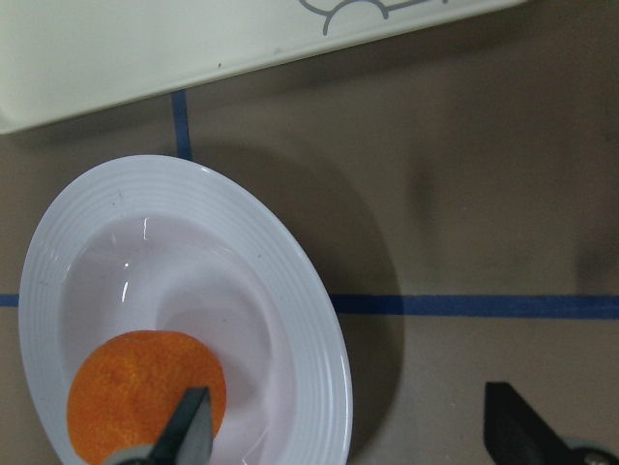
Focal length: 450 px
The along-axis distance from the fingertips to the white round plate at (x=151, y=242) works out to 9.3 cm.
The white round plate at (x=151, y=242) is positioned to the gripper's left.
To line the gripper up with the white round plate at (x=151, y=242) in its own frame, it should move 10.2 cm left and 4.3 cm up.
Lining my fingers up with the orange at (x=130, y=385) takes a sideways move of 9.6 cm left.
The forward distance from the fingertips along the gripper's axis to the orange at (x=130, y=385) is 4.3 cm.
